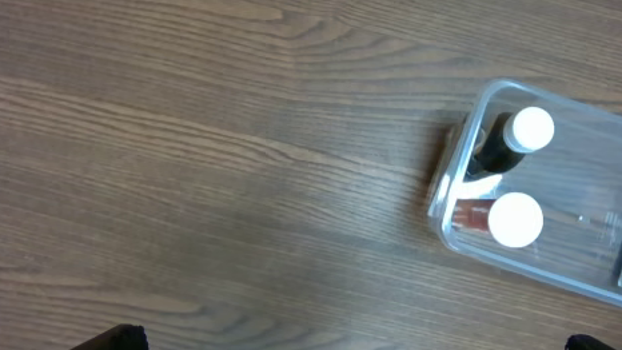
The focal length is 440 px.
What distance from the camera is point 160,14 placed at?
0.42m

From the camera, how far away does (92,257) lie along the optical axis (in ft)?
1.34

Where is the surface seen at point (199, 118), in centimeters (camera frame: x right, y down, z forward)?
(-10.1, -5.2, 41.4)

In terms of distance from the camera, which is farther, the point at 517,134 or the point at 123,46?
the point at 123,46

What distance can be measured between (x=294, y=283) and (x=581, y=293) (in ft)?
0.90

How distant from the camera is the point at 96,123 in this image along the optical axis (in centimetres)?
41.7

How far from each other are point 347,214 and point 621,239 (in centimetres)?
26.8

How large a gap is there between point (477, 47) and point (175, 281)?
14.12 inches

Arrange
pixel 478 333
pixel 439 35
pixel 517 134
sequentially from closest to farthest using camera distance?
1. pixel 517 134
2. pixel 478 333
3. pixel 439 35

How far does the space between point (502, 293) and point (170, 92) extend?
363 millimetres

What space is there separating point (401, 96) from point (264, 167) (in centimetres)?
14.4

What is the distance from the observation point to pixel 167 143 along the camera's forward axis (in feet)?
1.36

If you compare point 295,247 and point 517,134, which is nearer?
point 517,134

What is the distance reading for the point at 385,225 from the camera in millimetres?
400

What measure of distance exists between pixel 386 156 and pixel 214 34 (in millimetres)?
198

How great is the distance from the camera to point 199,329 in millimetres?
398

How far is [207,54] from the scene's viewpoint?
41.9 cm

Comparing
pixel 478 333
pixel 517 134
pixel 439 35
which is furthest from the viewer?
pixel 439 35

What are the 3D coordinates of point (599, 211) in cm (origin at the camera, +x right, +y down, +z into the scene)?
(28.1, 3.5, 39.3)

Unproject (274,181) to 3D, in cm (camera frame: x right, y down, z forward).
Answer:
(-3.3, 0.6, 40.7)

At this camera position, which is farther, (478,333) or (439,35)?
(439,35)

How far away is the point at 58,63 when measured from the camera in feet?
1.39

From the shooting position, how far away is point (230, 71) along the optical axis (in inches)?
16.43
